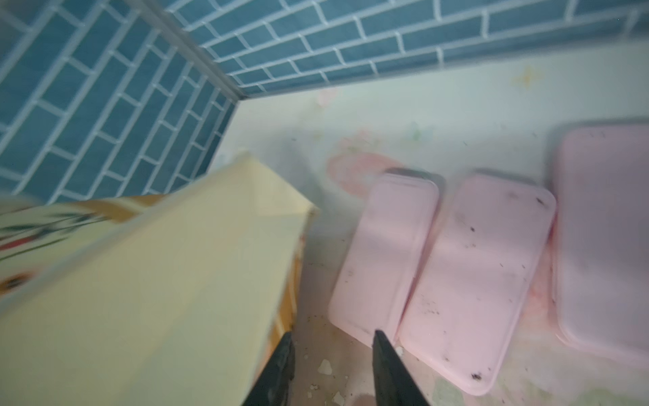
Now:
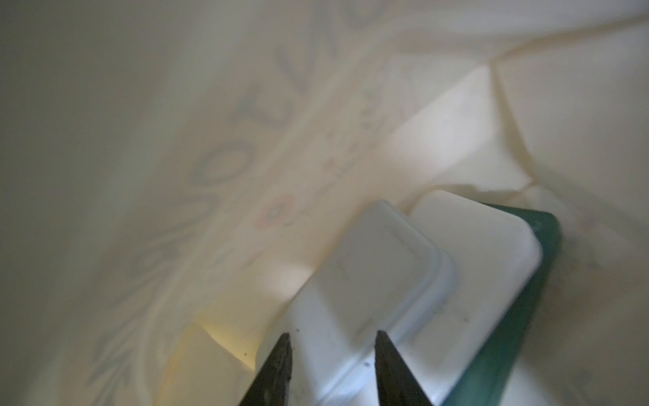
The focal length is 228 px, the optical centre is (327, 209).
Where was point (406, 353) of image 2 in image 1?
[227, 360]
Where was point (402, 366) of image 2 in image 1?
on the gripper
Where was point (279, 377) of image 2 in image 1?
on the gripper
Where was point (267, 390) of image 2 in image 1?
on the gripper
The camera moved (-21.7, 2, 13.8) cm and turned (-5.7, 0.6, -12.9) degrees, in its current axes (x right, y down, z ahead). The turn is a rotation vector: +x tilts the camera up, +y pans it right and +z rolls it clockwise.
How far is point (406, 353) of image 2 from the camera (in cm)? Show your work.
In image 1: (227, 360)
Lens distortion: small, but non-square pixels can throw off triangulation
Estimated depth ≈ 16.0 cm
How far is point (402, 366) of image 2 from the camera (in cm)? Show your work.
In image 1: it moves with the camera, so can't triangulate
Estimated depth ≈ 7.3 cm
